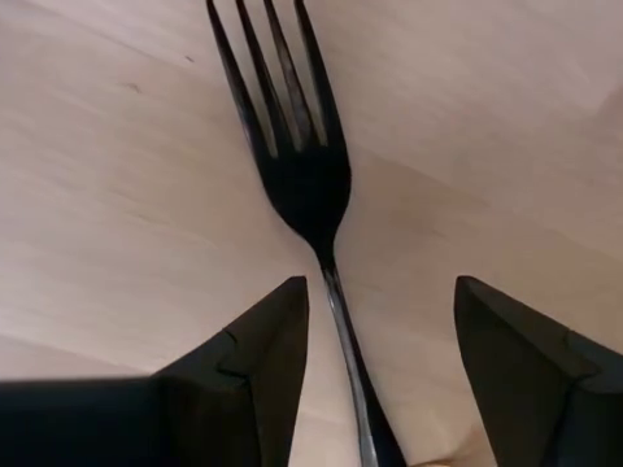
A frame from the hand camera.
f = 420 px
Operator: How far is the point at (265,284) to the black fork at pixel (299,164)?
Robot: 39 millimetres
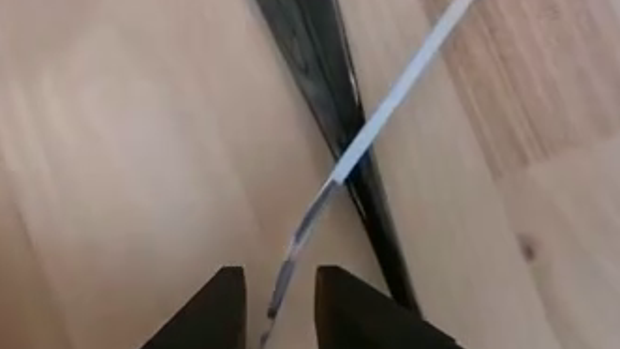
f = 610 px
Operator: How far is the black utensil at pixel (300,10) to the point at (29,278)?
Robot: 80 millimetres
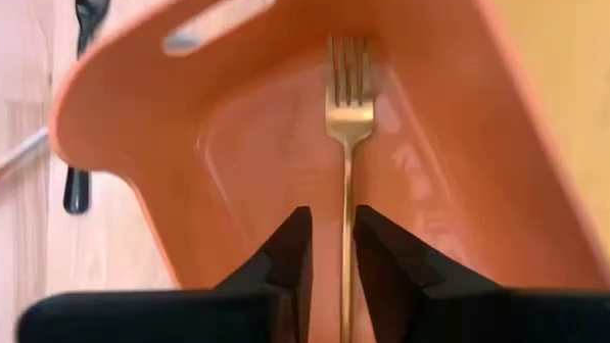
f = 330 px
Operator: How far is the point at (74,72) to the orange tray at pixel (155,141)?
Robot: 49 millimetres
